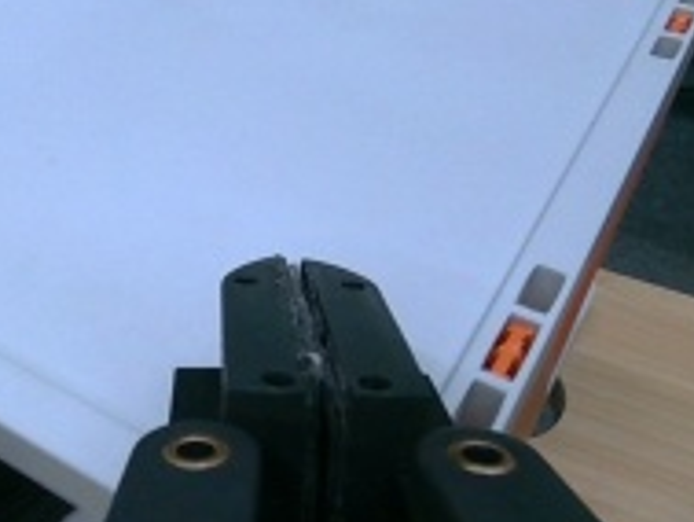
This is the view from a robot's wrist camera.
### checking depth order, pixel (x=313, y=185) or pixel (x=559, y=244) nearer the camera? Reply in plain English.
Going with pixel (x=559, y=244).

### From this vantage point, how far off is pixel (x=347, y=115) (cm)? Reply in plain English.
The camera is 18 cm from pixel (x=347, y=115).

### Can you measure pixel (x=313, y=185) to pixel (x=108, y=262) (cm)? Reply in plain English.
It comes to 5 cm.

